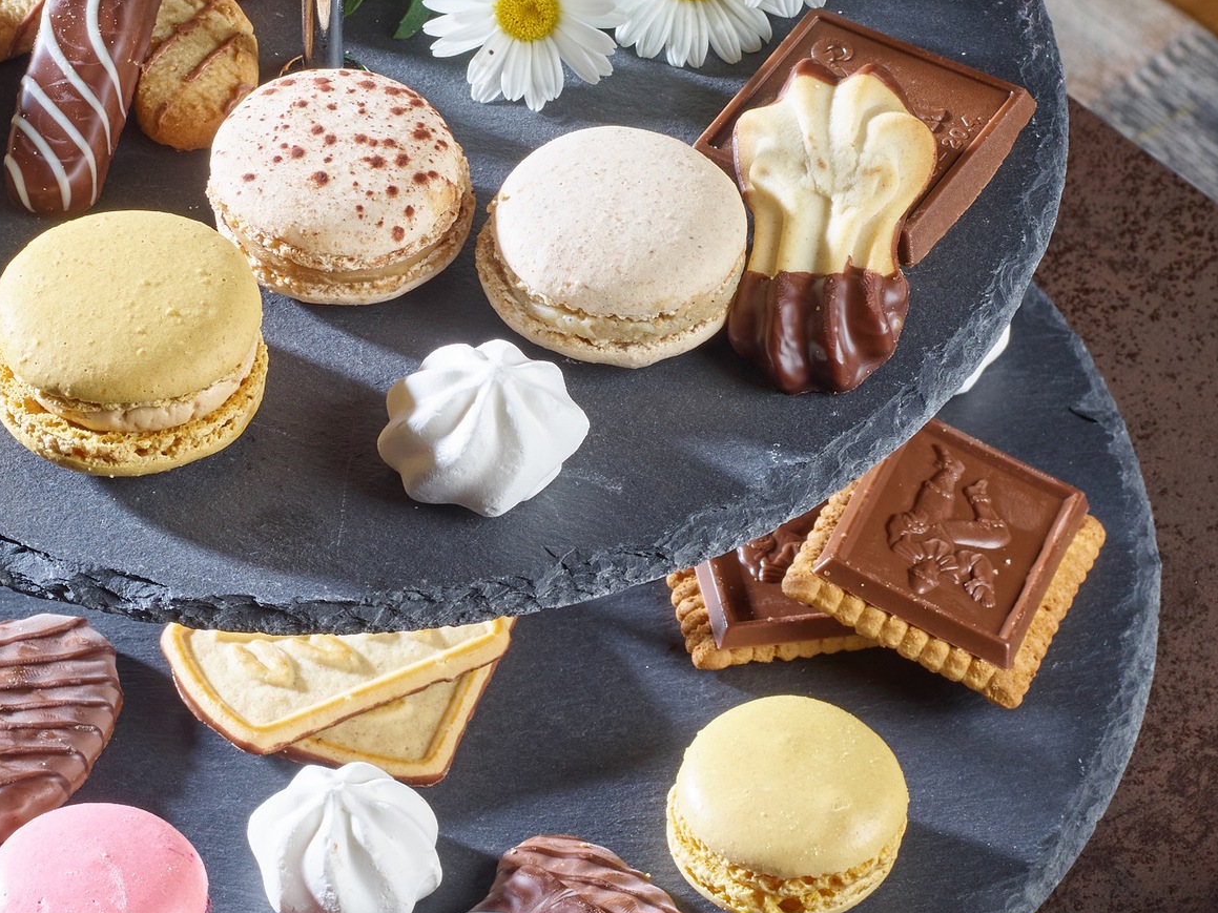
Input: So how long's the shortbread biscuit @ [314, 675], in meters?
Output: 0.059 m.
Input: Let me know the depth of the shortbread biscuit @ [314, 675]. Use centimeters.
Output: 72.3 cm from the camera.
